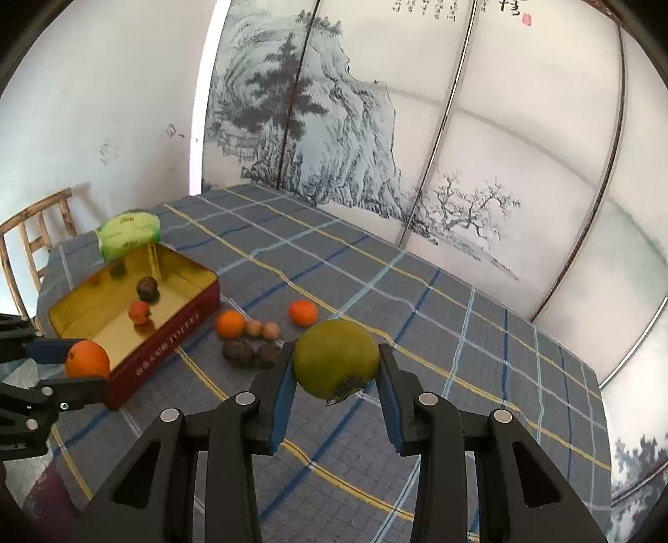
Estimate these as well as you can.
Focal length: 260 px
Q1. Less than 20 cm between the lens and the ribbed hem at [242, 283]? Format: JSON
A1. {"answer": null}

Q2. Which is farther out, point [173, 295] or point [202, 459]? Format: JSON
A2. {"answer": "point [173, 295]"}

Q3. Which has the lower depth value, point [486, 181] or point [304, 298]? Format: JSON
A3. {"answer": "point [304, 298]"}

